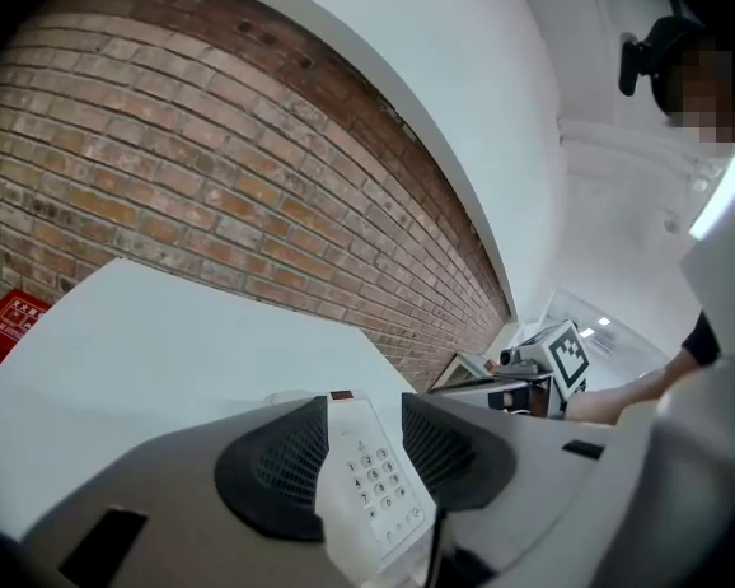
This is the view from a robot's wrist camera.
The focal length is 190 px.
(1) What distance separates the surface at (532, 231) from the camera? A rough figure will do.
Solution: 113 centimetres.
(2) How far is the surface at (482, 344) located from the surface at (288, 224)? A rough figure will do.
Solution: 235 centimetres.
(3) Compute the depth of the surface at (252, 215) in camera coordinates. A rough figure will do.
Solution: 41 centimetres.
(4) Which one is closer up, the surface at (288, 224) or the surface at (421, 176)?
Solution: The surface at (288, 224).
(5) What's the z-distance of the surface at (482, 344) from the camera? A rough figure will do.
Solution: 204 centimetres.
